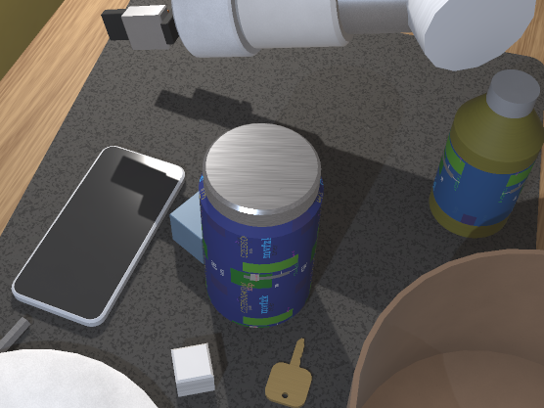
Let me know the depth of the jar at (259,222). Report lengths in centimetres.
41.9
Please compute the straight-line distance between the bottle at (488,157) and the point at (521,273). Report lengths in centimetres.
9.3
From where this photo was taken, how far away is the phone at (99,236) (centimetres)?
54.7
What's the camera's distance to the bottle at (488,157) (centimetres)?
49.7
How much distance separates the camera from the point at (161,160) (centimetres)?
59.0
Find the distance between the point at (493,323) and the camera. Report lengths in centimetres.
47.8
